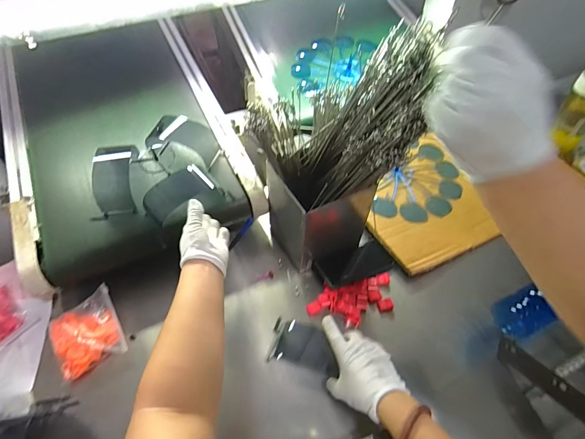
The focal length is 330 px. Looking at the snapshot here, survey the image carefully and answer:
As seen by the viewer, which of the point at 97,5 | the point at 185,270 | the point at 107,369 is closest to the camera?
the point at 185,270

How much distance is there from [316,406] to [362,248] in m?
0.339

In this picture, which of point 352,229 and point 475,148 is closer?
point 475,148

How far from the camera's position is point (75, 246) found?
60.7 cm

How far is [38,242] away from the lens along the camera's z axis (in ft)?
1.991

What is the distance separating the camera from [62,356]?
0.556 meters

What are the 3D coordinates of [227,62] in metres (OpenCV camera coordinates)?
(-0.285, -0.676, 1.448)

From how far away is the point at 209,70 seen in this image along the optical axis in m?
2.268

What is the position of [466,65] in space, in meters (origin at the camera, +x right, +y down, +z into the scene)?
(0.136, -0.121, 0.276)

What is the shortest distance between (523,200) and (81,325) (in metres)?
0.694

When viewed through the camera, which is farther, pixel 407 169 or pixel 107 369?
pixel 407 169

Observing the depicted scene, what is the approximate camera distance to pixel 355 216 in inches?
29.47

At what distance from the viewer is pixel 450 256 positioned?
2.385 ft

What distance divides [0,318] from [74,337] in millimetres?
163

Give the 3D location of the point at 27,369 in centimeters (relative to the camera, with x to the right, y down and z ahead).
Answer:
(-48.5, 27.6, 56.9)

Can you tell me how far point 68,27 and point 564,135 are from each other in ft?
4.044

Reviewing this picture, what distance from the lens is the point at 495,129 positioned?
281mm

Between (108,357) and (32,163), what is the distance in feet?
1.500

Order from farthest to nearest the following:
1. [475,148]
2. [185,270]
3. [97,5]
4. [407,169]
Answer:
1. [407,169]
2. [97,5]
3. [185,270]
4. [475,148]

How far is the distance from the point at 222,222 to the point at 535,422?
668mm

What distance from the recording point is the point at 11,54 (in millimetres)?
840

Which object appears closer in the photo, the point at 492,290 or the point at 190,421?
the point at 190,421

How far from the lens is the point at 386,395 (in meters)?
0.455
